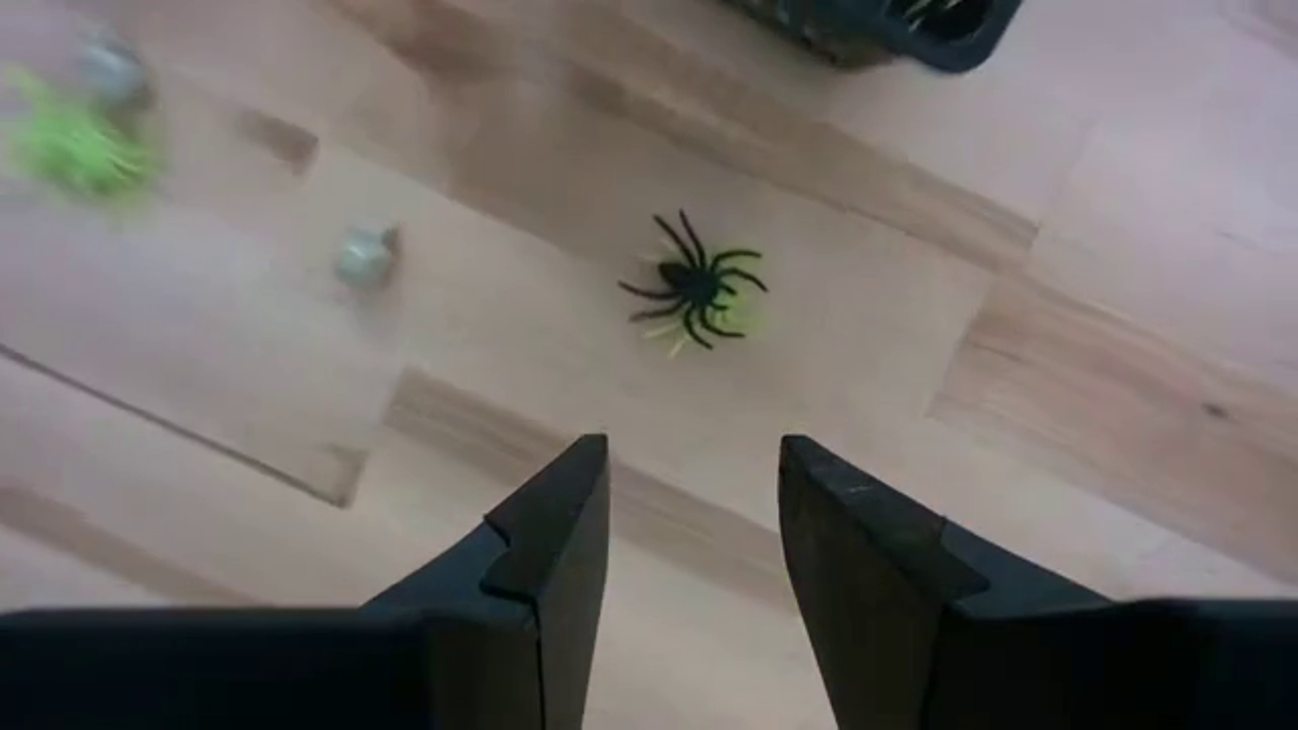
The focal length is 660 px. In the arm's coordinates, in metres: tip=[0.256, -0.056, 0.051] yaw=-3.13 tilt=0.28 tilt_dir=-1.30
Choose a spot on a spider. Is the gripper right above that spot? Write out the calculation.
Spider: pixel (696, 276)
Spot straight below the gripper: (704, 409)
Gap right in the image ≈ -0.003 m
Gap up in the image ≈ 0.034 m
Image right, in the arm's axes = (cos(yaw), sin(yaw)) = (cos(-3.13), sin(-3.13)) = (-1.000, -0.012)
Image up, in the arm's axes = (-sin(yaw), cos(yaw)) = (0.012, -1.000)
Move = gap right × image right + gap up × image up = -0.003 × (-1.000, -0.012) + 0.034 × (0.012, -1.000) = (0.003, -0.034) m
Target = tip + move = (0.256, -0.056) + (0.003, -0.034) = (0.259, -0.090) m
Distance to move = √(0.003² + (-0.034)²) = 0.034 m
Lined up (within 0.02 m)? 0.034 ≥ 0.02, so no
